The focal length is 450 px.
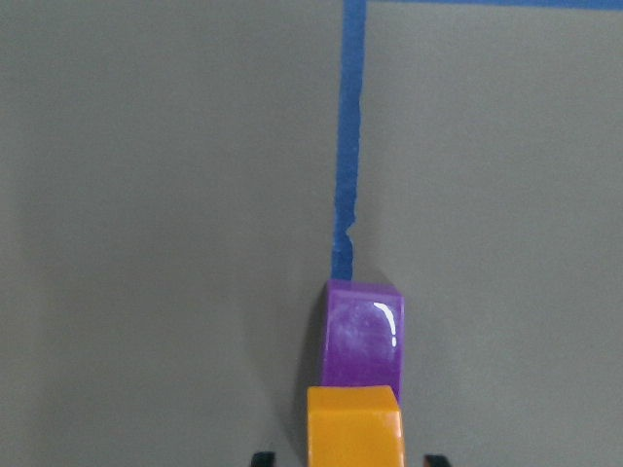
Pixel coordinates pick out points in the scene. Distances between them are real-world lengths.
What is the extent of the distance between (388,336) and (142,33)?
0.527ft

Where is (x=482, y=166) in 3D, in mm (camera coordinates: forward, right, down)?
(196, 74, -28)

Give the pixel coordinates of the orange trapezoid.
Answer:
[352, 426]

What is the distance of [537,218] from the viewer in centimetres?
19.9

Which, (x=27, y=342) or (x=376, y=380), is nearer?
(x=376, y=380)

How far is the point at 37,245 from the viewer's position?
0.652ft

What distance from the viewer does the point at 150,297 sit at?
0.661 feet

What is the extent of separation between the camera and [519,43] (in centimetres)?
19.1

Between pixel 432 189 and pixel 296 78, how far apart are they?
7.6cm

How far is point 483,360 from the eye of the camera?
0.673 ft

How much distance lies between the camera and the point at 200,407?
0.678ft

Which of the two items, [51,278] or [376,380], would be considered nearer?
[376,380]

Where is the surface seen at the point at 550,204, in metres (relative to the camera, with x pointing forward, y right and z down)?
(0.198, 0.105, -0.012)

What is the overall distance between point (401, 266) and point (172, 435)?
0.131 metres

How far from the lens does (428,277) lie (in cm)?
20.1

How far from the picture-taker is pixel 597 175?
19.7cm

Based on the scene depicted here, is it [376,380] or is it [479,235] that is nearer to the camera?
[376,380]

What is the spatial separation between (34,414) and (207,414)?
80mm
